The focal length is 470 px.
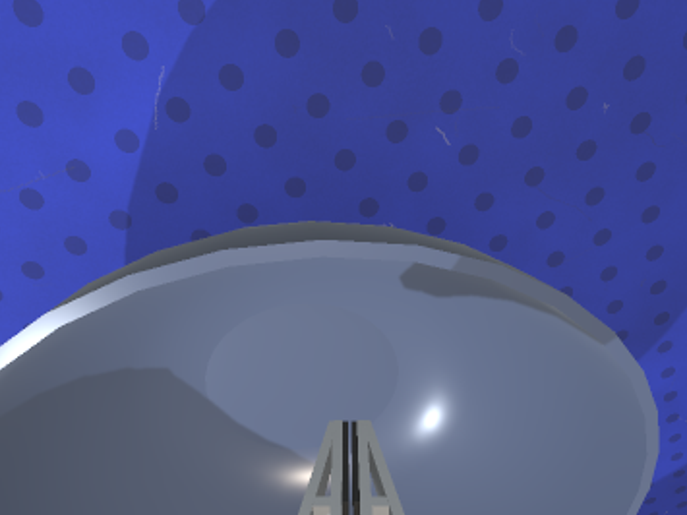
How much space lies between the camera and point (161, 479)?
0.164 metres

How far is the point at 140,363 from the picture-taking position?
0.145 m

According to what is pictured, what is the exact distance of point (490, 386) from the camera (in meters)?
0.159

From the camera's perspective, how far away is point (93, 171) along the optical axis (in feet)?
0.432

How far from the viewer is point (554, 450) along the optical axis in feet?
0.479

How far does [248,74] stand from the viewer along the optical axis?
12.7 centimetres

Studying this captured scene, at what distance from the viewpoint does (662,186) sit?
15.8 centimetres

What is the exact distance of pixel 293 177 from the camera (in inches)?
5.52
